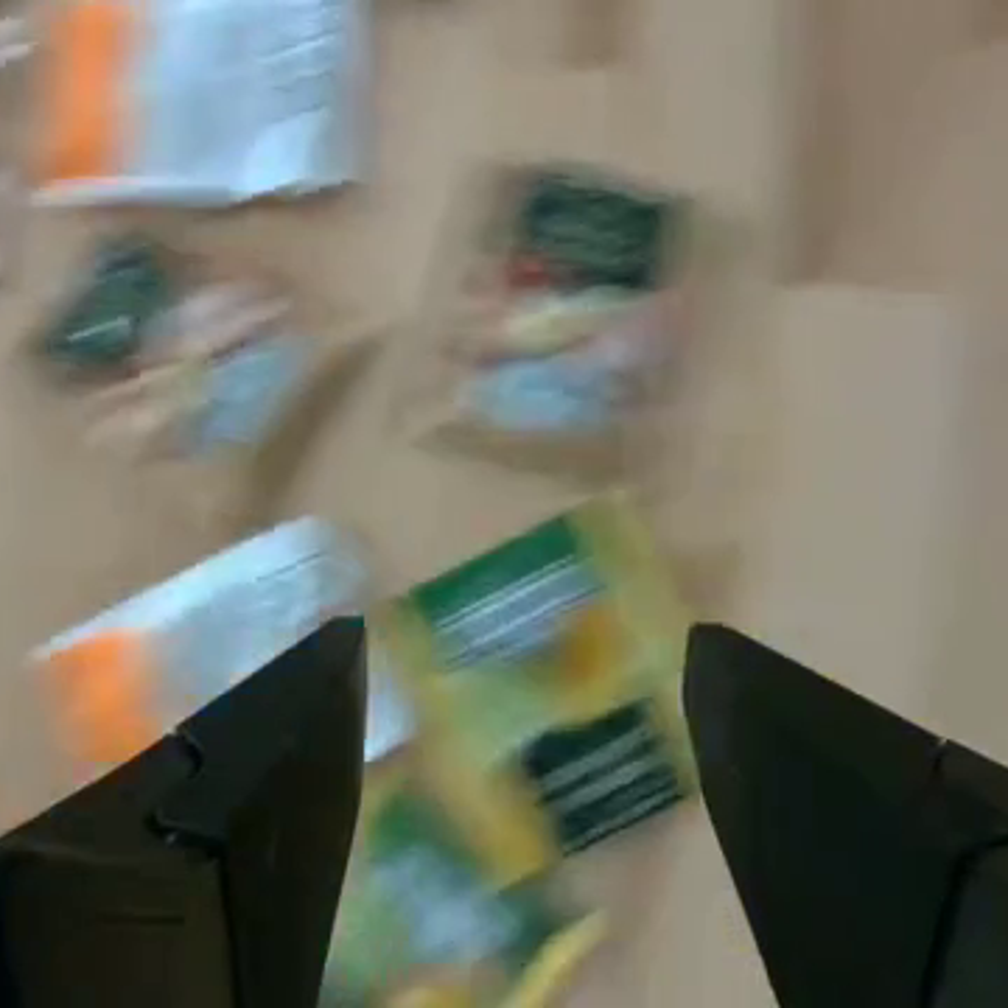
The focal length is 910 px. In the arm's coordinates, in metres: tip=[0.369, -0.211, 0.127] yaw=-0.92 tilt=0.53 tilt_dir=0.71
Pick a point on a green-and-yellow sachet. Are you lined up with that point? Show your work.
Green-and-yellow sachet: at (536, 698)
Where the gripper would land: (518, 672)
Gap right in the picture ≈ 0.005 m
Gap up in the picture ≈ -0.007 m
Picture right, in the arm's axes = (cos(yaw), sin(yaw)) = (cos(-0.92), sin(-0.92)) = (0.606, -0.796)
Picture up, in the arm's axes = (-sin(yaw), cos(yaw)) = (0.796, 0.606)
Move = gap right * picture right + gap up * picture up = 0.005 * (0.606, -0.796) + (-0.007) * (0.796, 0.606) = (-0.003, -0.008) m
New position = tip + move = (0.369, -0.211) + (-0.003, -0.008) = (0.366, -0.219) m
Length of the move = sqrt((-0.003)^2 + (-0.008)^2) = 0.009 m
Lined up (within 0.02 m)? 0.009 < 0.02, so yes
